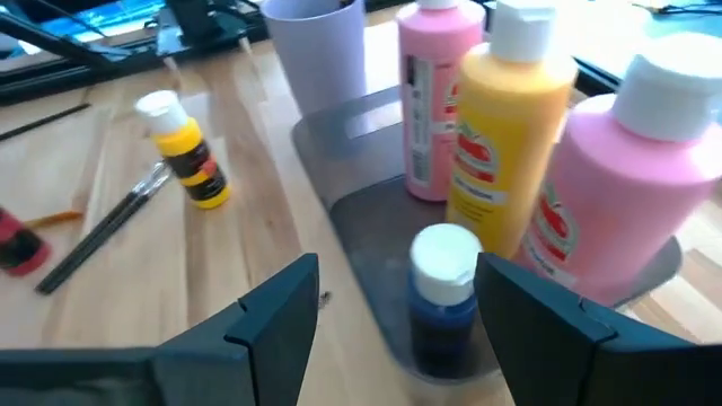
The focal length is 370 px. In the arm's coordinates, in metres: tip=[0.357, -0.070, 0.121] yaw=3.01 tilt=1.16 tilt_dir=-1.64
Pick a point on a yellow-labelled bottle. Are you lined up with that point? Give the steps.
Yellow-labelled bottle: at (176, 134)
Going straight down, the gripper lands at: (421, 401)
Error right in the image ≈ -0.156 m
Error up in the image ≈ 0.155 m
Image right, in the arm's axes = (cos(yaw), sin(yaw)) = (cos(3.01), sin(3.01)) = (-0.991, 0.131)
Image up, in the arm's axes = (-sin(yaw), cos(yaw)) = (-0.131, -0.991)
Move = error right × image right + error up × image up = -0.156 × (-0.991, 0.131) + 0.155 × (-0.131, -0.991) = (0.134, -0.174) m
Goal = tip + move = (0.357, -0.070) + (0.134, -0.174) = (0.491, -0.244) m
Distance to move = √(0.134² + (-0.174)²) = 0.220 m
Lined up (within 0.02 m)? 0.220 ≥ 0.02, so no
